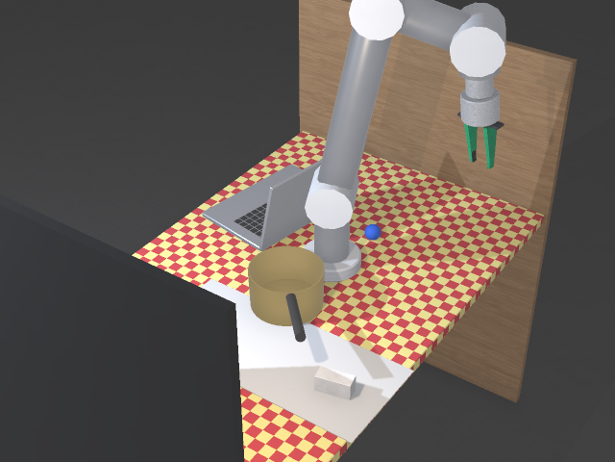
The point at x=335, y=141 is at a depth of 2.15 meters.
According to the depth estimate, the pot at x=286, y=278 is 2.33 meters from the camera.
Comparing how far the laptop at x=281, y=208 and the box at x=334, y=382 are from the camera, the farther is the laptop.
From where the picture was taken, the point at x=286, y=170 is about 2.70 meters away.
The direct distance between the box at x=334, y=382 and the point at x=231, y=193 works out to 0.78 meters.
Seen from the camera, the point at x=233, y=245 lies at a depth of 2.45 meters.
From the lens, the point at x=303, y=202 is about 2.43 meters away.
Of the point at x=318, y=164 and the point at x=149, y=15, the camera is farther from the point at x=149, y=15.
